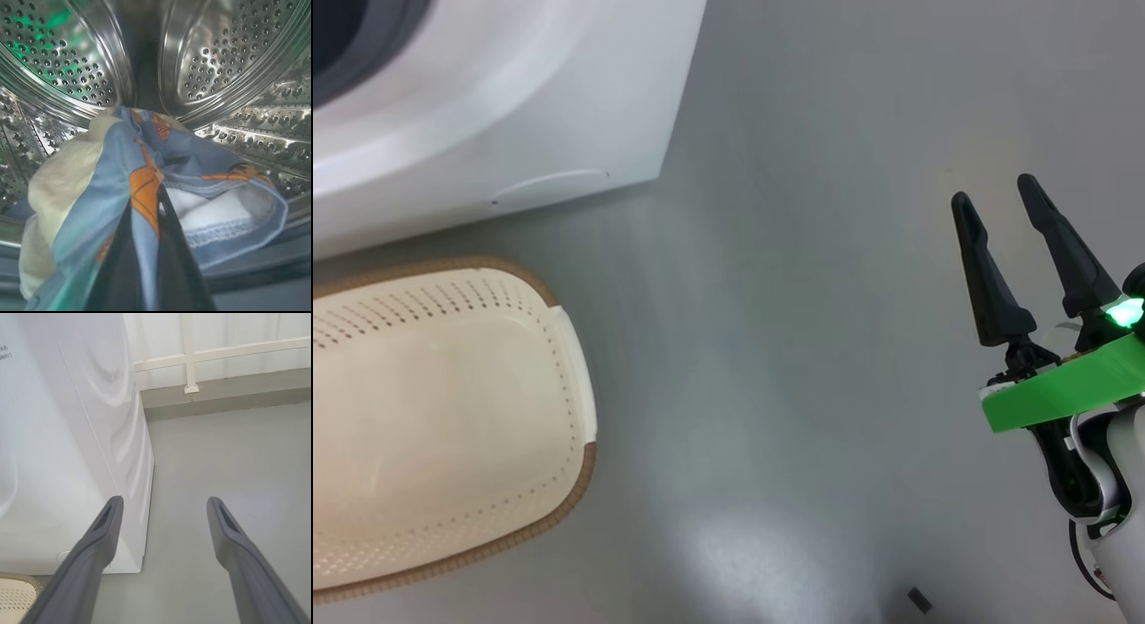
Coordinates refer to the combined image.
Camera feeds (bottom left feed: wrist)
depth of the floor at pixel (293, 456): 647 mm
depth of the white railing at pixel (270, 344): 839 mm
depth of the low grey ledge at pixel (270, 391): 873 mm
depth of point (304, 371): 962 mm
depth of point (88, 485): 271 mm
